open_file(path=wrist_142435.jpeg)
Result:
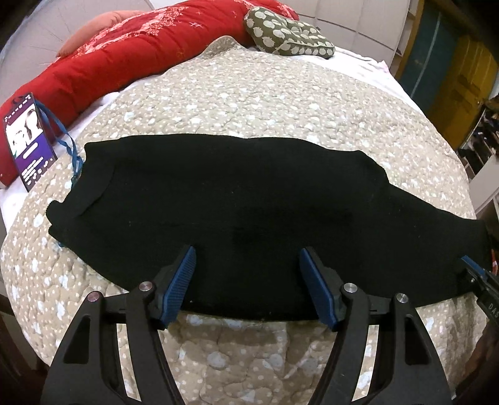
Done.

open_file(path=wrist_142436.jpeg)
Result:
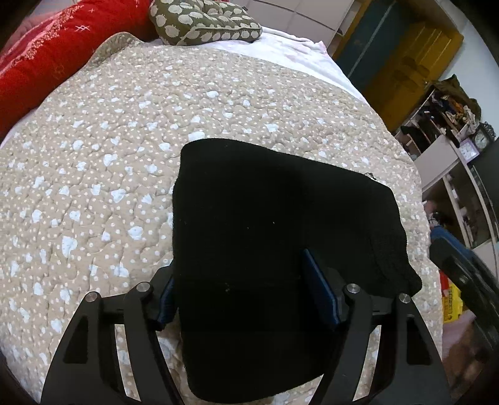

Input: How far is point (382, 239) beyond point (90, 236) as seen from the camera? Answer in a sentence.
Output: Measured from the camera, point (382, 239) sits behind point (90, 236) by 3.9 cm.
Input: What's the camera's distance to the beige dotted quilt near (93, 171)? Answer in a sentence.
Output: The depth of the beige dotted quilt near (93, 171) is 13.4 cm.
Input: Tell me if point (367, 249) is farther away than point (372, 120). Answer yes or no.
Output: no
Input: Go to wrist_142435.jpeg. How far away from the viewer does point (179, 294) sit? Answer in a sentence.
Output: From where the picture was taken, point (179, 294) is about 8.2 cm away.
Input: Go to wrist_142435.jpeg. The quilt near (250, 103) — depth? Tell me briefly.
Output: The quilt near (250, 103) is at a depth of 25.1 cm.
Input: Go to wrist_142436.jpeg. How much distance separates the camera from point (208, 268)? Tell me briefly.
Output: In camera coordinates, point (208, 268) has a depth of 8.7 cm.
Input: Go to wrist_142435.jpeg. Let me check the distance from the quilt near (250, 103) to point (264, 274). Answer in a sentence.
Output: The direct distance between the quilt near (250, 103) and point (264, 274) works out to 23.4 cm.
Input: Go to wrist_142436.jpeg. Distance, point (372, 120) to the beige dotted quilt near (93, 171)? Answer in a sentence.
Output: In the real scene, point (372, 120) and the beige dotted quilt near (93, 171) are separated by 51.0 cm, point to point.
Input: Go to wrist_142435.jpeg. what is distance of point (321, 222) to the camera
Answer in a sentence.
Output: Relative to the camera, point (321, 222) sits at a depth of 13.1 cm.
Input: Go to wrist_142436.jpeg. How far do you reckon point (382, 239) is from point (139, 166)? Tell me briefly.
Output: The straight-line distance between point (382, 239) and point (139, 166) is 23.4 cm.
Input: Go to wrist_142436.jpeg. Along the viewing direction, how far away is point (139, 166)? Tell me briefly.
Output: The picture puts point (139, 166) at a depth of 15.1 cm.
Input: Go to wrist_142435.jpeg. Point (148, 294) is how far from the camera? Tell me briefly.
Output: The depth of point (148, 294) is 6.6 cm.
